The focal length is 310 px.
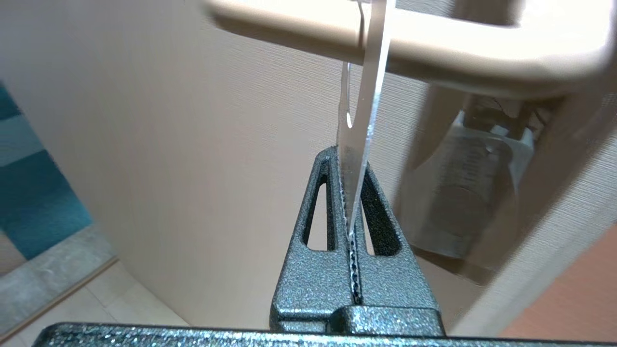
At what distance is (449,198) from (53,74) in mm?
589

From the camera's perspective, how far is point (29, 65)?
1.706 feet

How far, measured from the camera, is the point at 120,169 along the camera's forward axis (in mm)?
534

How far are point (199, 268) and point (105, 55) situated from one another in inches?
15.49

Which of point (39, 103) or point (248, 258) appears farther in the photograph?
point (39, 103)

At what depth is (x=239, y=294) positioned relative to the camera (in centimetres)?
53.1

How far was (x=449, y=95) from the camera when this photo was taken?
0.493ft

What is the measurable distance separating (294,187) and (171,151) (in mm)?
191

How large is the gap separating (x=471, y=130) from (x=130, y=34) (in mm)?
310

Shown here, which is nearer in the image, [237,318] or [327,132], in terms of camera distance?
[327,132]

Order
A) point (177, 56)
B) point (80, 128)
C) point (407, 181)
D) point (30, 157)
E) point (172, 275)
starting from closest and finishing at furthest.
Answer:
1. point (407, 181)
2. point (177, 56)
3. point (80, 128)
4. point (172, 275)
5. point (30, 157)

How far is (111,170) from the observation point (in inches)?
22.17

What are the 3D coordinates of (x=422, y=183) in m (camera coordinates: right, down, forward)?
(0.066, 0.005, 0.182)

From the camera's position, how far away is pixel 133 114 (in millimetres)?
386

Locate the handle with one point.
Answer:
(434, 43)

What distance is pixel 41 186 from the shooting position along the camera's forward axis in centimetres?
148.8

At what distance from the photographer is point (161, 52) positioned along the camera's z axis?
0.282 metres

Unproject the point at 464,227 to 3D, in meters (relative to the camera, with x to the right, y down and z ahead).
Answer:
(0.091, 0.031, 0.181)
